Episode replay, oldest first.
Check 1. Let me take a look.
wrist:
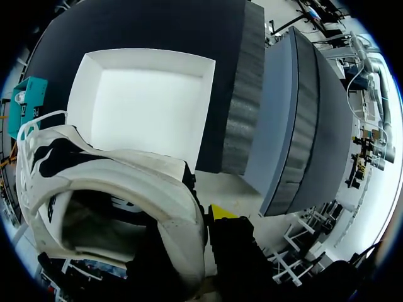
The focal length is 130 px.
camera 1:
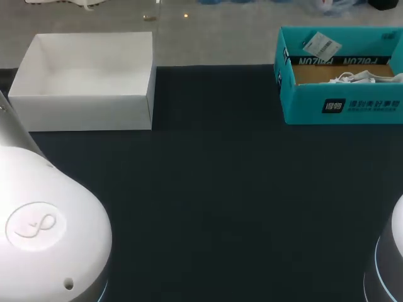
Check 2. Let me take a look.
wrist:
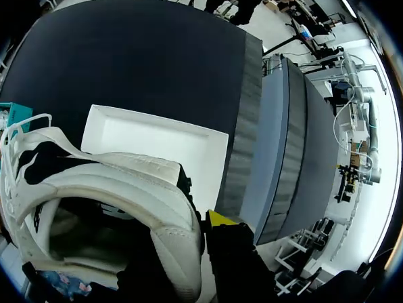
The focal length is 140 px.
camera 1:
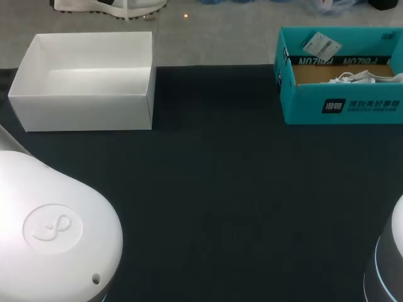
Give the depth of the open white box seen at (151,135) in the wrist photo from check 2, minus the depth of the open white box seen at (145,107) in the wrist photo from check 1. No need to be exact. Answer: 7 centimeters.
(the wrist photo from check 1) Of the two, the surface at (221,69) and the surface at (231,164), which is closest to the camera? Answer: The surface at (221,69).
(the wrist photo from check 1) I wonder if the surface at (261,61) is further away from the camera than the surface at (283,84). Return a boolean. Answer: False
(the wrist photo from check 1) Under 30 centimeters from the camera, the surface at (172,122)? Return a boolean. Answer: False
